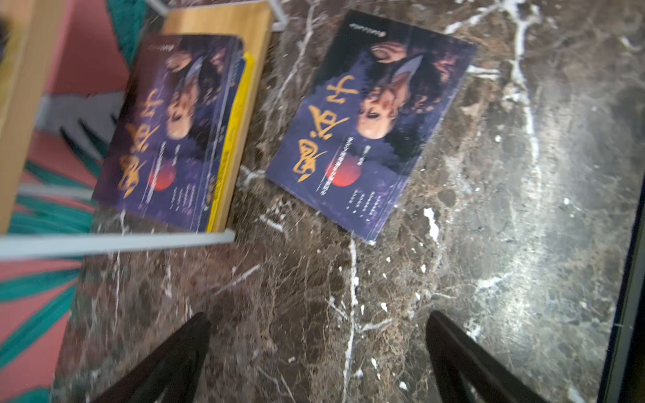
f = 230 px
Question: On which side of the gripper's jaws does the yellow label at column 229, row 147 appear in the photo, left or right?
Answer: left

Question: From the wrist camera's view, toward which side should the book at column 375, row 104 be moved to get in line with the gripper?
Answer: left

Question: Would the gripper's fingertips pass the book on a forward move of 50 centimeters?
Answer: yes

